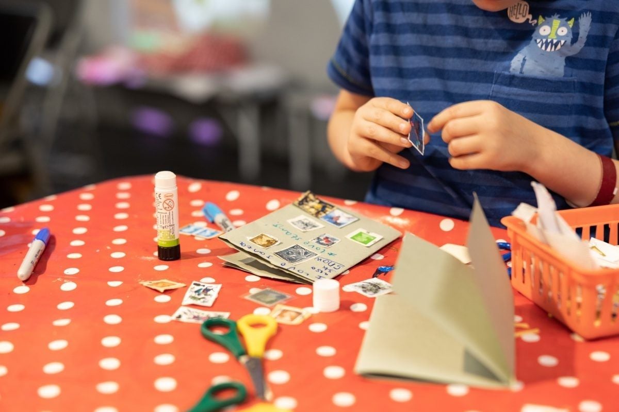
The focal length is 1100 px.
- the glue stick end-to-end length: 0.1 metres
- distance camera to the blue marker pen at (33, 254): 1.2 metres
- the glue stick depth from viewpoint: 1.2 metres
